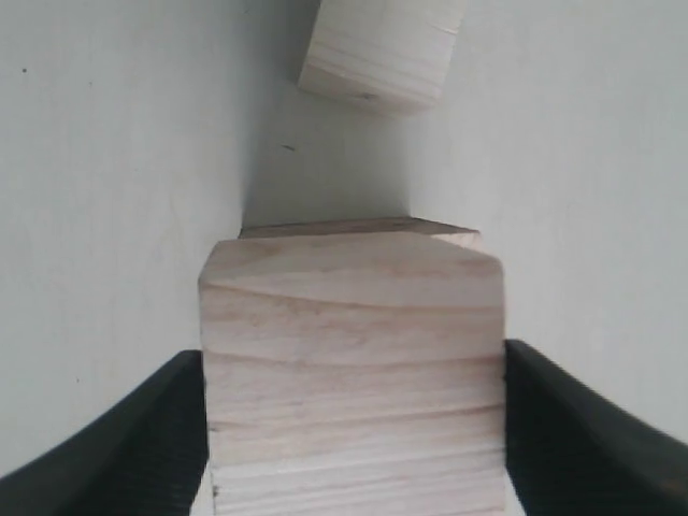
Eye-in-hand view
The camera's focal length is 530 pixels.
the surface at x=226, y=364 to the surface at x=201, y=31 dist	17.3 cm
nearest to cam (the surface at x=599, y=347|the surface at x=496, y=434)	the surface at x=496, y=434
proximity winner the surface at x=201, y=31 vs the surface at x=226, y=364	the surface at x=226, y=364
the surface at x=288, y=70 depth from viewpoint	23.5 cm
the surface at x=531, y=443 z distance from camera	10.0 cm
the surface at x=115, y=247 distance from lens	22.9 cm
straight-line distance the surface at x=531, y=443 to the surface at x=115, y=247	18.9 cm
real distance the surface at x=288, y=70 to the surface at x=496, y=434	17.8 cm
